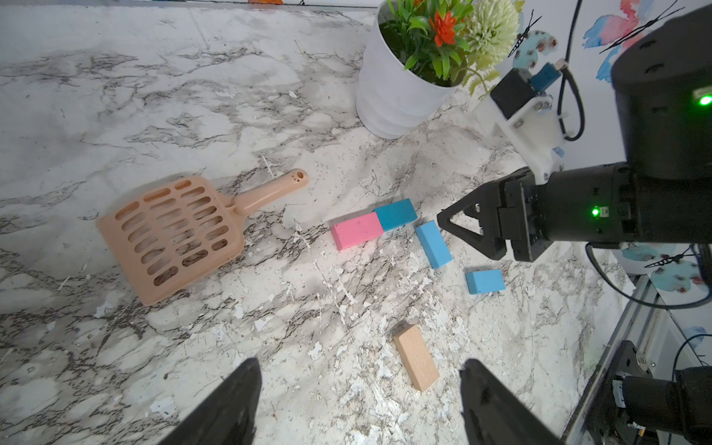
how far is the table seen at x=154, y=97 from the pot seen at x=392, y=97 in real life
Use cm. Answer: The distance is about 26.9 cm.
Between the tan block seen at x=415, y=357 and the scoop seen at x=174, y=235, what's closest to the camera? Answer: The scoop sits closer.
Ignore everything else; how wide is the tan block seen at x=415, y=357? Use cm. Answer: Something like 3.3 cm.
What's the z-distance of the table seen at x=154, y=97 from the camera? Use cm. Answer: That's 27.5 cm.
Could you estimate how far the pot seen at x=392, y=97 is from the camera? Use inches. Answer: Looks like 11.9 in.
